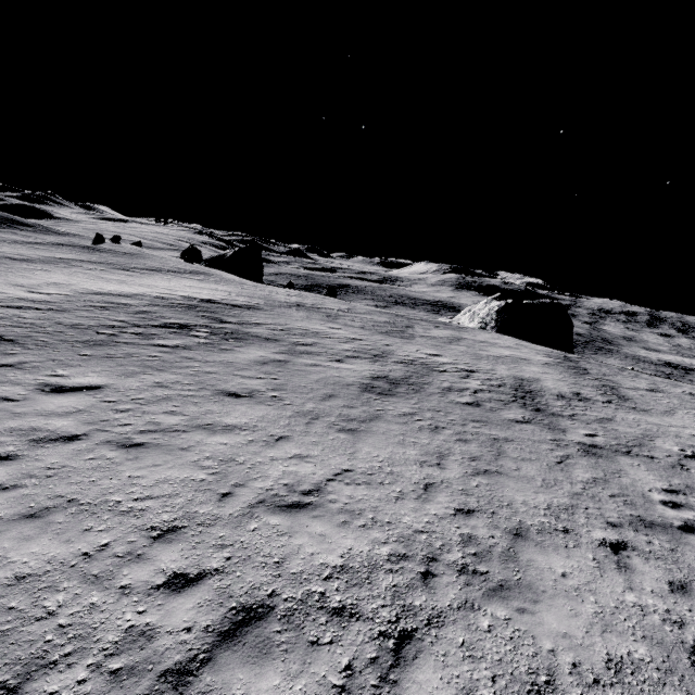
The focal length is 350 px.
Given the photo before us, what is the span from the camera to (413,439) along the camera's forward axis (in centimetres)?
1120

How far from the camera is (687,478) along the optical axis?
11914mm

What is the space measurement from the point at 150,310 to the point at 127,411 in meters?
14.2

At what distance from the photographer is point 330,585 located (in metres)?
5.52

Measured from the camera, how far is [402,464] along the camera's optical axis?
9562mm

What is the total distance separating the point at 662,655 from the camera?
5.36 meters

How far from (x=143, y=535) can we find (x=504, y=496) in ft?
26.4

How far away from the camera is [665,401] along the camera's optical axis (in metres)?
22.0

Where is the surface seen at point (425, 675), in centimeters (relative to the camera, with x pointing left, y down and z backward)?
(-100, 424, -448)

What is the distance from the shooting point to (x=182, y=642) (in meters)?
4.37

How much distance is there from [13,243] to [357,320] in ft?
137

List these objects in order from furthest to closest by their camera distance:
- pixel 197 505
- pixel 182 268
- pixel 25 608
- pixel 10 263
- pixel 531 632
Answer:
pixel 182 268 > pixel 10 263 > pixel 197 505 > pixel 531 632 > pixel 25 608

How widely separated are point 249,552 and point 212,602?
985mm

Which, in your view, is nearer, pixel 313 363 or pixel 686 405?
pixel 313 363

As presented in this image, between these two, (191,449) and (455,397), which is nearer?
(191,449)

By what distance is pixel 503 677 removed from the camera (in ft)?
15.2

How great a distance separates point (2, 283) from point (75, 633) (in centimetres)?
2579

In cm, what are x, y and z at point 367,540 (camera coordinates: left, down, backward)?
(-38, 366, -661)

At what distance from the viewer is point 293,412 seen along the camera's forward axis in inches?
457

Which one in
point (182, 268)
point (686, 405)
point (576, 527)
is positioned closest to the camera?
point (576, 527)

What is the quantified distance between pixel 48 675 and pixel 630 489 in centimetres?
1360

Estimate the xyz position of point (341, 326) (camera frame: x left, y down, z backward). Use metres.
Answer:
(0.48, -1.72, -28.19)

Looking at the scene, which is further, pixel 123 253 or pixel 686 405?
pixel 123 253
